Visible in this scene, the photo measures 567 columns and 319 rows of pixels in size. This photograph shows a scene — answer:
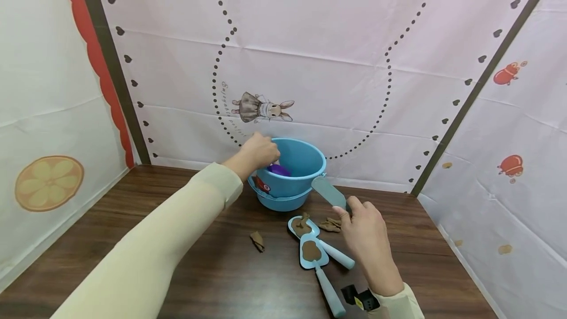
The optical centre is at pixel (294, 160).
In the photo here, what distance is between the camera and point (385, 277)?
32.8 centimetres

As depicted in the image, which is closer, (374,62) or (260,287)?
(260,287)

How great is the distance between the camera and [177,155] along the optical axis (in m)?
0.711

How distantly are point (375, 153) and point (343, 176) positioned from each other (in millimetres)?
140

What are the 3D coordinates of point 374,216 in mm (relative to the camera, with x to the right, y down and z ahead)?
(141, 111, 382)

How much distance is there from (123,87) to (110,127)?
122 millimetres

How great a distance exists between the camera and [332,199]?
431 millimetres

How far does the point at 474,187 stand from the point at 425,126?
22.8 cm

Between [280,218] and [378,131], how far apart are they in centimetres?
41.8

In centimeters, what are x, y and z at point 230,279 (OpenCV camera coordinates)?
(-14.1, 29.1, 47.2)

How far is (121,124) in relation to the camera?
1.980 feet

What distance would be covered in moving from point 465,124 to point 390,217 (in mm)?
374

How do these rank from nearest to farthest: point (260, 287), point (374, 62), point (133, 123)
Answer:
point (260, 287) < point (374, 62) < point (133, 123)

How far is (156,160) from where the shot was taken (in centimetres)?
72.3

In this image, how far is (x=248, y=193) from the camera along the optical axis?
65.2 centimetres

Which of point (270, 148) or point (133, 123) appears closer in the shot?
point (270, 148)

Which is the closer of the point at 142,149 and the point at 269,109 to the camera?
the point at 269,109

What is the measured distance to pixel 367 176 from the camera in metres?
0.778

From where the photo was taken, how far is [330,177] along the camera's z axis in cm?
76.3

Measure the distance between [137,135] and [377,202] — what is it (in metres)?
0.826

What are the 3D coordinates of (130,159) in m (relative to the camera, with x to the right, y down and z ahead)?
(-0.517, -0.001, 0.677)

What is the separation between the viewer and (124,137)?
2.052ft

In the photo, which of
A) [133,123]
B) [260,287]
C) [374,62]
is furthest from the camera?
[133,123]
